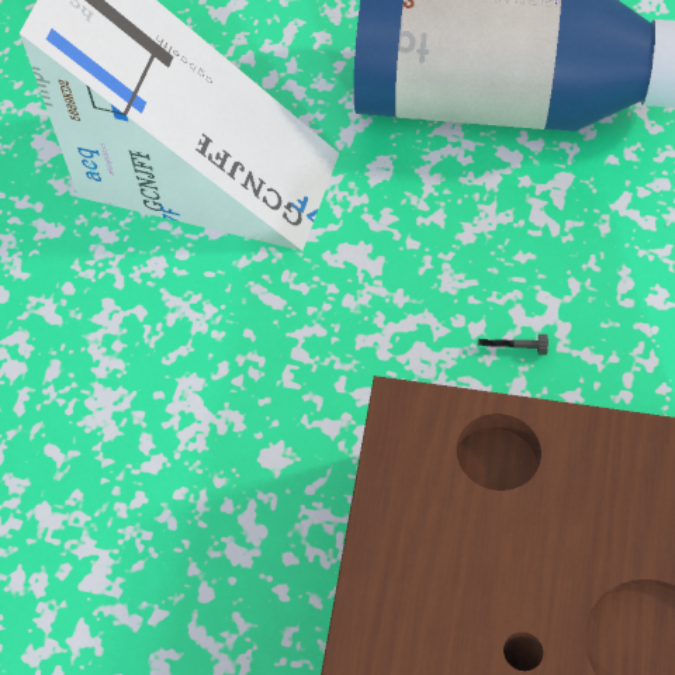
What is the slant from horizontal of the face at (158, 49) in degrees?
45
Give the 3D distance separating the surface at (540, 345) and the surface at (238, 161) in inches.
5
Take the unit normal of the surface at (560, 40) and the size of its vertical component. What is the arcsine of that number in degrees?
60
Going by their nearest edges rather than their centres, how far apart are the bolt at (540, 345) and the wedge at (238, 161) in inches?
3
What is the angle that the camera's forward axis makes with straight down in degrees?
29
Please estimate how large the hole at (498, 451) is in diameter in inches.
1
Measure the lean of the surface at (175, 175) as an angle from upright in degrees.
0
